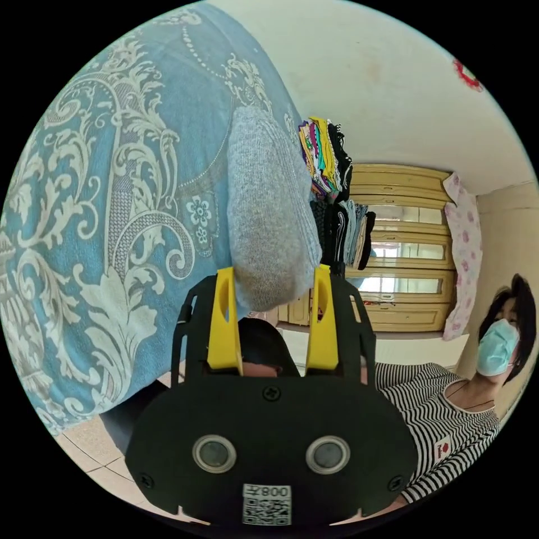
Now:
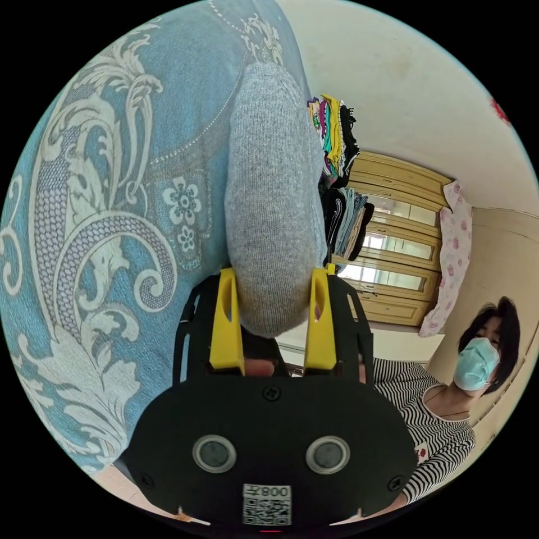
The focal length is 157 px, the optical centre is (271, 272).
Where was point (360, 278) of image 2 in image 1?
[380, 289]
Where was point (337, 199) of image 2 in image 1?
[339, 212]
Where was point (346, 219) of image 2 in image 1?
[350, 230]
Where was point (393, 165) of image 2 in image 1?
[392, 172]
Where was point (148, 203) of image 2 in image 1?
[178, 209]
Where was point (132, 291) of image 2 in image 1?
[165, 260]
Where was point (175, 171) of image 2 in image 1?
[193, 192]
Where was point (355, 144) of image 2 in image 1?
[347, 158]
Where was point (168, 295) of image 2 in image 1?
[188, 270]
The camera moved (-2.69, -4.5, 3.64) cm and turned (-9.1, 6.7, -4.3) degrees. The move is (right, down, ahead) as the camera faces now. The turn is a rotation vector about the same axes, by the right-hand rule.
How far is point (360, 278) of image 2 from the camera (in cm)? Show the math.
In image 1: (380, 289)
Lens distortion: too large to triangulate
Estimated depth ~ 138.2 cm
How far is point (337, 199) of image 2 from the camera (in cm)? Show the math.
In image 1: (339, 212)
Lens distortion: too large to triangulate
Estimated depth ~ 67.9 cm
